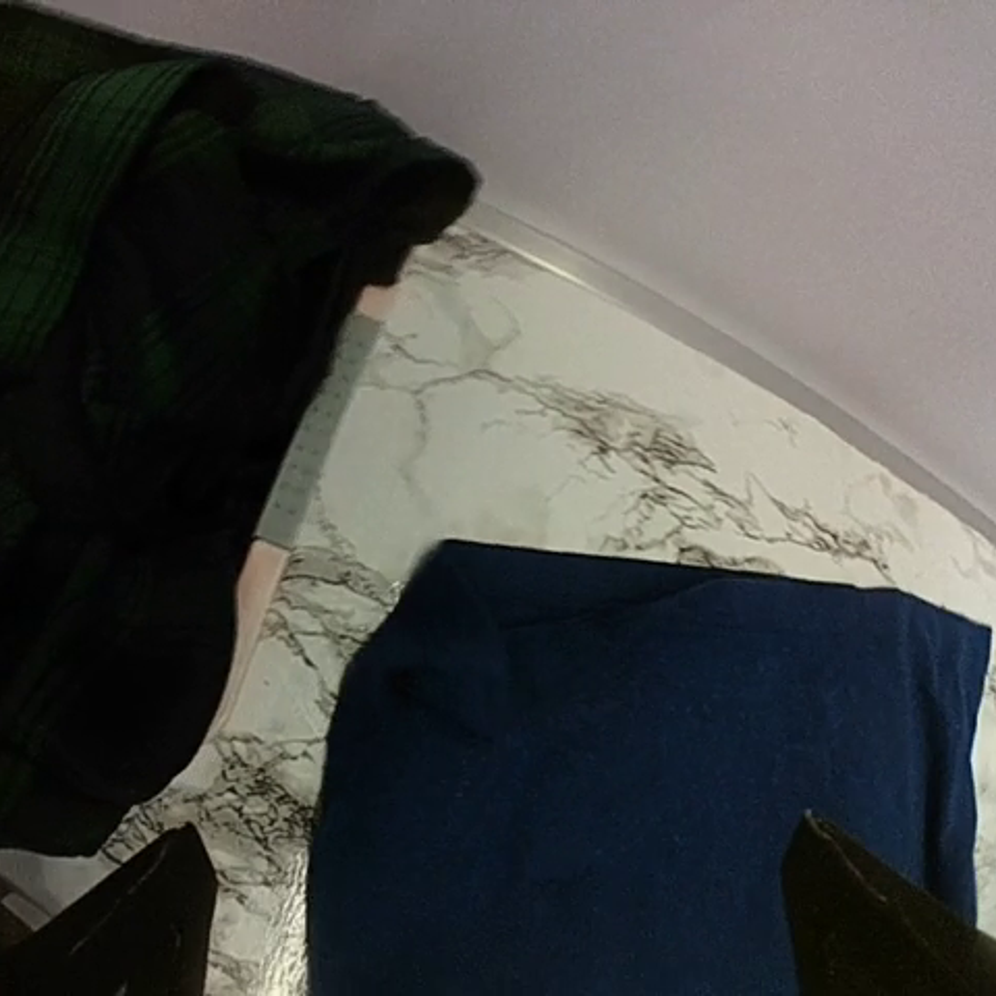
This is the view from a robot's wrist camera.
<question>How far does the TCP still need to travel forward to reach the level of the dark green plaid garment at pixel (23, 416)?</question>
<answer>4.8 inches</answer>
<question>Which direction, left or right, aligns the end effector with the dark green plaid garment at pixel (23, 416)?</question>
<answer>left</answer>
